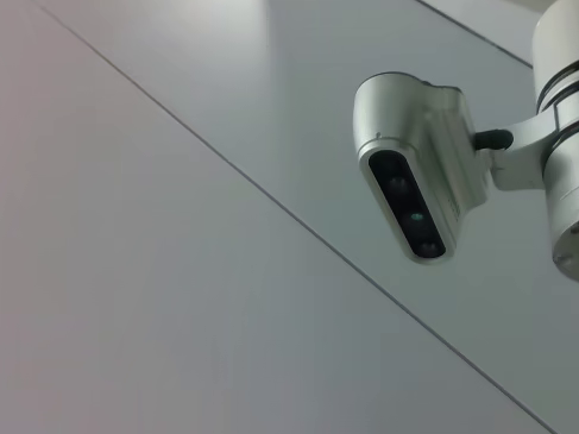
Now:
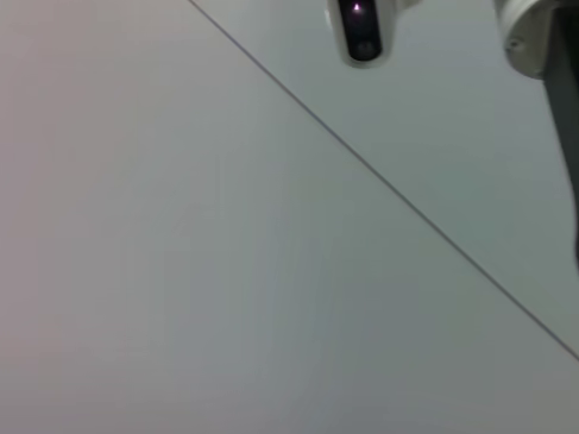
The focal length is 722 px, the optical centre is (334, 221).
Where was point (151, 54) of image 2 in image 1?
[178, 206]
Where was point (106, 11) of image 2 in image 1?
[134, 168]
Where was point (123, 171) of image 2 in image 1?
[151, 327]
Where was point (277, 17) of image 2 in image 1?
[300, 163]
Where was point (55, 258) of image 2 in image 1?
[81, 424]
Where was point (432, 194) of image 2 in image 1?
[469, 332]
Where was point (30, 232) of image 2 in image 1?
[56, 397]
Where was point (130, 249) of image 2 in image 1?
[159, 409]
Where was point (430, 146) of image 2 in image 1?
[463, 282]
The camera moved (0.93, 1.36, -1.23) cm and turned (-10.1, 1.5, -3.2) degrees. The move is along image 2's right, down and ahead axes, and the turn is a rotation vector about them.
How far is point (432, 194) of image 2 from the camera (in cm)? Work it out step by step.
Match in image 1: (469, 332)
Lens distortion: small
Without the rotation = (469, 332) rotated by (10.1, -1.5, 3.2) degrees = (445, 210)
Disparity in y = 210 − 194 = 16 px
Pixels from centre = 210 − 221 = -11 px
Depth = (focal length × move down − pixels from centre × move ahead) / disparity = (722 × 1.36 − (-11) × (-1.23)) / 16 = (981.92 − 13.53) / 16 = 968.39 / 16 = 60.5 cm
